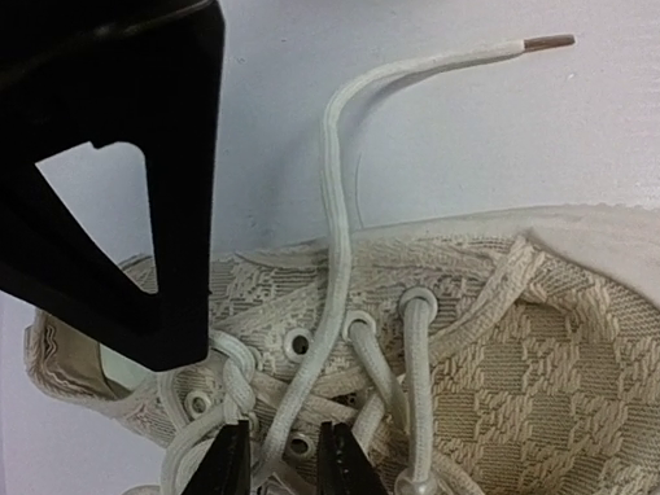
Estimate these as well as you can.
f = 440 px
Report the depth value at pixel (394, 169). 0.160 m
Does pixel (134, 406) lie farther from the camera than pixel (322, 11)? no
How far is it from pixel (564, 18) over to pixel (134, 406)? 0.194 m
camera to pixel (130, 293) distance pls 0.090 m
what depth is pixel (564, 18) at 0.125 m
